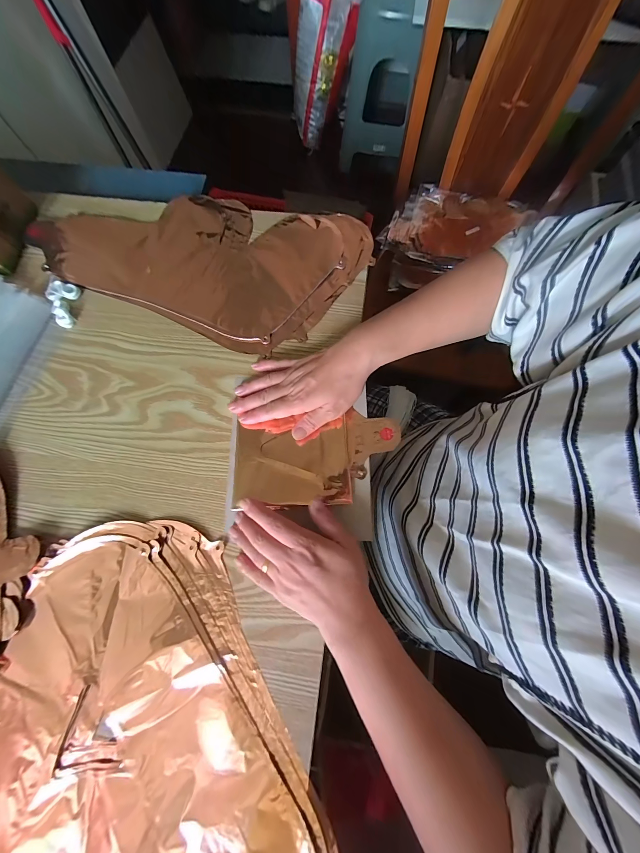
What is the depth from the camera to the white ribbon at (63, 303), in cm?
39.0
